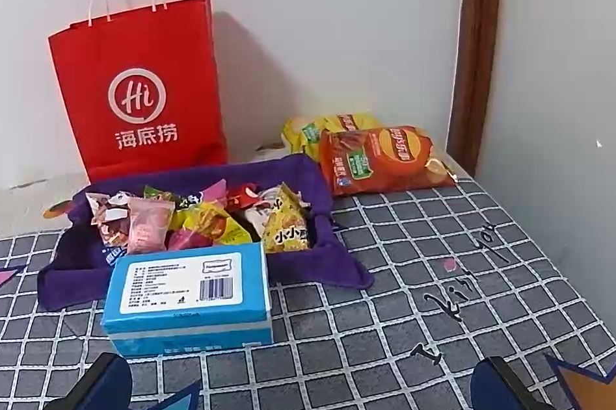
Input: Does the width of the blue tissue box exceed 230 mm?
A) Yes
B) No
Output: B)
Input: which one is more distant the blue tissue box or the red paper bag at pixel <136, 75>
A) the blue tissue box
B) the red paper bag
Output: B)
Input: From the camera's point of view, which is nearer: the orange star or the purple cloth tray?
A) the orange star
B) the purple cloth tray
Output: A)
